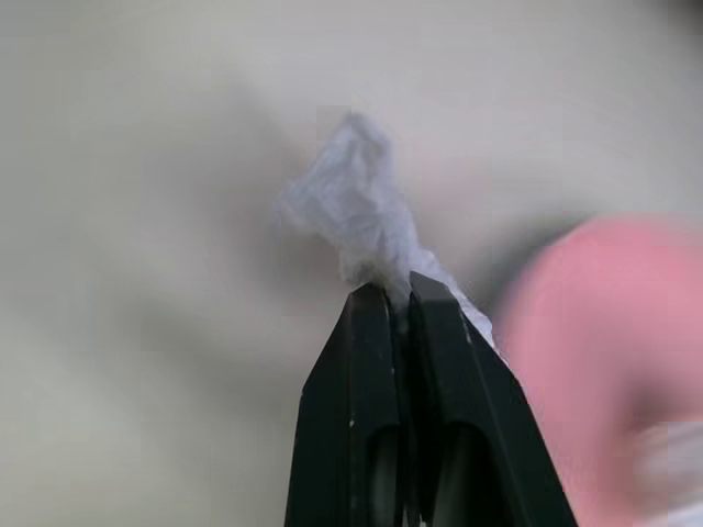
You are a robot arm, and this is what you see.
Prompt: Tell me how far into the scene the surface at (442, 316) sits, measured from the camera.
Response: 7.1 centimetres.

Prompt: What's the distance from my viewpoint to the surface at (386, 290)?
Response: 8.2 centimetres.

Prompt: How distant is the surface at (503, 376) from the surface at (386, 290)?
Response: 2.6 centimetres.

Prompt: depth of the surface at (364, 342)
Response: 6.8 centimetres.

